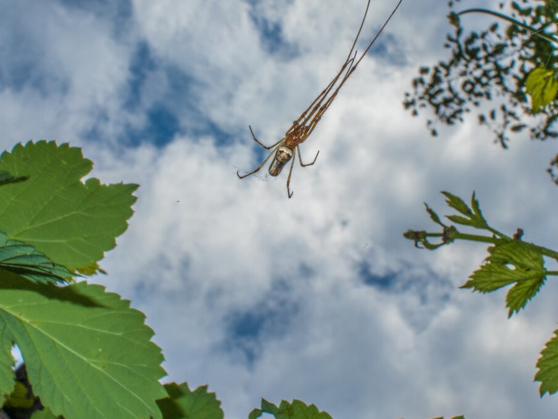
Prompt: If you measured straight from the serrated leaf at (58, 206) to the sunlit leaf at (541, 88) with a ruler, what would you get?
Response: About 13.2 in

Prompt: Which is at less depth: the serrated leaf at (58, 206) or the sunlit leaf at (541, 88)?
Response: The serrated leaf

